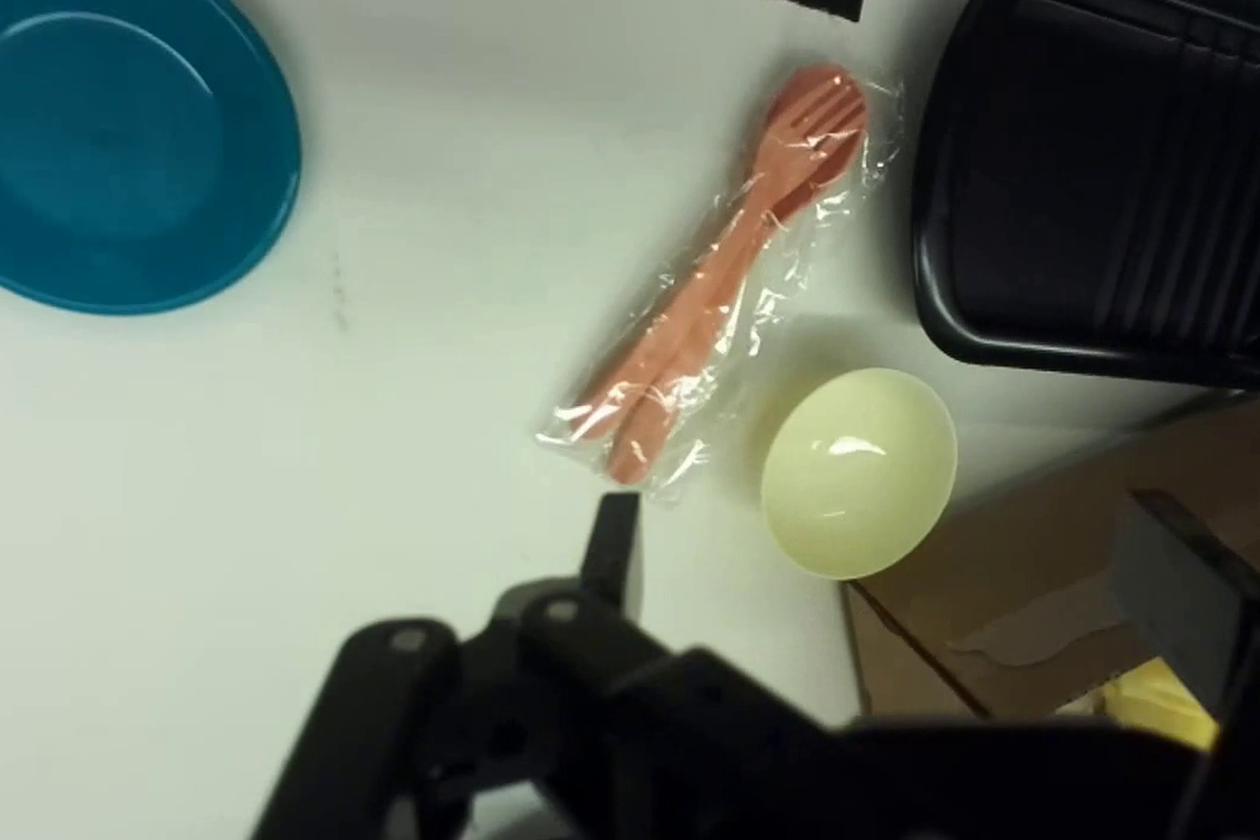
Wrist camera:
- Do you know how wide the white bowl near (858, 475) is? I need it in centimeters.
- Roughly 8.4 cm
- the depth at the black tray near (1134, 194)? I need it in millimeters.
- Roughly 374 mm
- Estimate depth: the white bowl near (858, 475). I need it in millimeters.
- Roughly 369 mm
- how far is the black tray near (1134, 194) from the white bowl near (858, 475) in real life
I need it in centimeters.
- Roughly 16.9 cm
